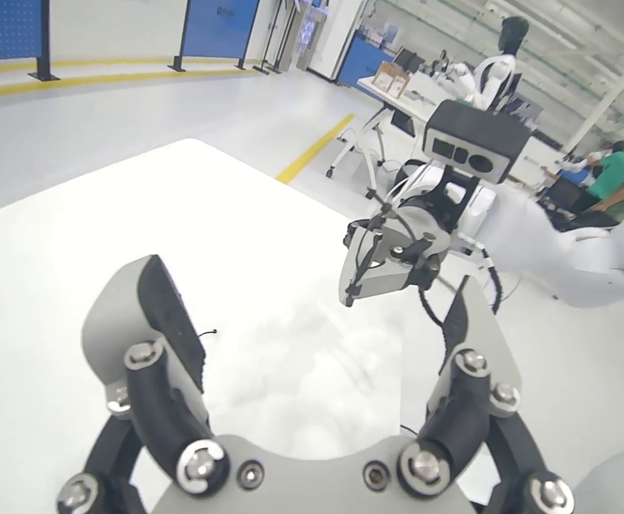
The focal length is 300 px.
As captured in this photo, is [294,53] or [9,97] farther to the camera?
[294,53]

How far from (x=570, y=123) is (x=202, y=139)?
19.091 ft

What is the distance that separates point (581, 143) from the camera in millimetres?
4709

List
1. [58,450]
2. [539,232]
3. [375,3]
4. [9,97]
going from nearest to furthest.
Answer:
1. [58,450]
2. [539,232]
3. [9,97]
4. [375,3]

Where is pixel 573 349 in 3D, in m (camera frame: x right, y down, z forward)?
(1.879, 0.668, 2.044)

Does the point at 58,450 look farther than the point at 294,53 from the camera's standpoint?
No

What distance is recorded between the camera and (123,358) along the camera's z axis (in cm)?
8.0

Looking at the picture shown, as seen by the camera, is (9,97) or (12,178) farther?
(9,97)

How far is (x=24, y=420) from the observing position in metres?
0.239

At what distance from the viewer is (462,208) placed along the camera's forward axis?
28.3 centimetres

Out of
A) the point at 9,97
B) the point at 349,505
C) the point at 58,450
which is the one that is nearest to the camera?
the point at 349,505

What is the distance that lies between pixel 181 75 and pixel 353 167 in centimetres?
194.2

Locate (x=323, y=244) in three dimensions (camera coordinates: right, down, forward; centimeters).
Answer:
(2.4, -2.7, 62.1)

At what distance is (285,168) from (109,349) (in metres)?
2.425

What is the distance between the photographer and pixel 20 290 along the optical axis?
315mm

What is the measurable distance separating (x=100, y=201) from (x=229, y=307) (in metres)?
0.269

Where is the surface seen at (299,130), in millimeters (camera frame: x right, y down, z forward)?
(-127, -1336, 3176)

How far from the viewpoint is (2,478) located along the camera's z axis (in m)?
0.207

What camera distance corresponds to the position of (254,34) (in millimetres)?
3792

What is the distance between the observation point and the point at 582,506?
32.8cm

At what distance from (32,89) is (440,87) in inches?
113.61

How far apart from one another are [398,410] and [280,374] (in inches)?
6.67

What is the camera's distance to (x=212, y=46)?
3.253 m
